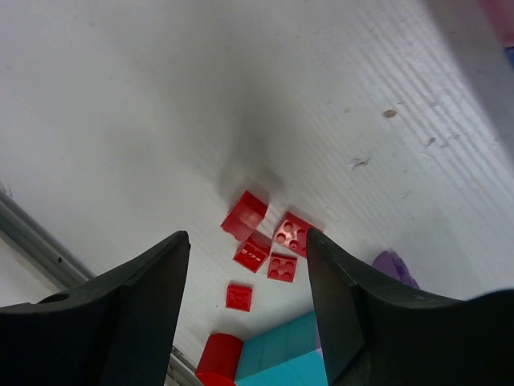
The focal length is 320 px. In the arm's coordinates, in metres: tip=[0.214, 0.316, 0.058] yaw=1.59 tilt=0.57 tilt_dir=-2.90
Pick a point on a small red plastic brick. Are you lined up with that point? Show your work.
Small red plastic brick: at (283, 264)
Where the gripper would land: (253, 220)
Error right in the image: about 0.014 m
Error up in the image: about -0.033 m
Image right, in the arm's axes = (cos(yaw), sin(yaw)) = (cos(1.59), sin(1.59)) = (-0.019, 1.000)
Image up, in the arm's axes = (-sin(yaw), cos(yaw)) = (-1.000, -0.019)
Move = error right * image right + error up * image up = 0.014 * (-0.019, 1.000) + (-0.033) * (-1.000, -0.019) = (0.033, 0.015) m
Target = tip + move = (0.214, 0.316) + (0.033, 0.015) = (0.247, 0.331) m
Distance to move = sqrt(0.033^2 + 0.015^2) = 0.036 m
Lined up (within 0.02 m)? 0.036 >= 0.02, so no
